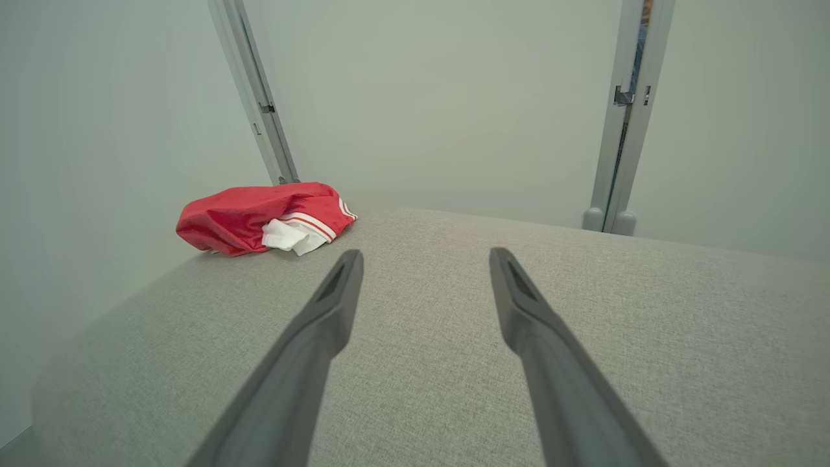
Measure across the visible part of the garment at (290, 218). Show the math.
Real size ≈ 25.7 cm
Opposite edges: (176, 226), (353, 215)
Apparent size = √((353 - 176)² + (226 - 215)²) = 177 px
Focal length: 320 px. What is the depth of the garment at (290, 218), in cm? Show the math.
Distance from the camera = focal length · real size / apparent size = 320 · 25.7 / 177 = 46.5 cm
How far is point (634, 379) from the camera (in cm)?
24.1
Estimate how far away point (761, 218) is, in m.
0.590
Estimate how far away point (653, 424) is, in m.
0.213
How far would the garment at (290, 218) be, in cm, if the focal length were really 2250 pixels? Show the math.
Distance from the camera = focal length · real size / apparent size = 2250 · 25.7 / 177 = 326.7 cm
